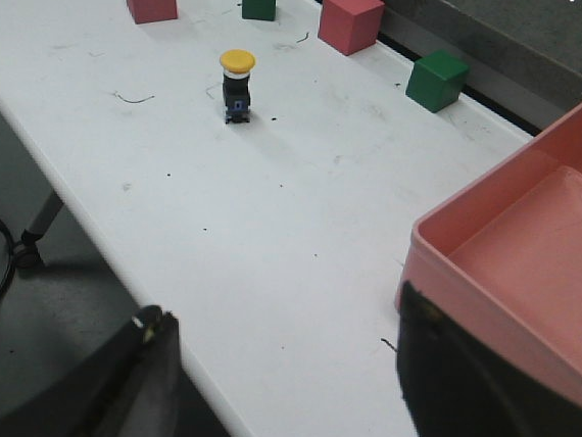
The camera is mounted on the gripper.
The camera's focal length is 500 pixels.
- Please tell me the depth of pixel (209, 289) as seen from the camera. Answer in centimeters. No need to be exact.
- About 44 centimeters
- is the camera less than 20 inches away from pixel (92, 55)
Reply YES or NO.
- NO
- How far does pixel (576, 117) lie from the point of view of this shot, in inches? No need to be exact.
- About 19 inches
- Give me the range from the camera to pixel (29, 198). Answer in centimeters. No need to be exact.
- About 141 centimeters
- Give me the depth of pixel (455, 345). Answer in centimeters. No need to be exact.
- About 9 centimeters
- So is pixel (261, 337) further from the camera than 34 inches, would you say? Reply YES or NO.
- NO
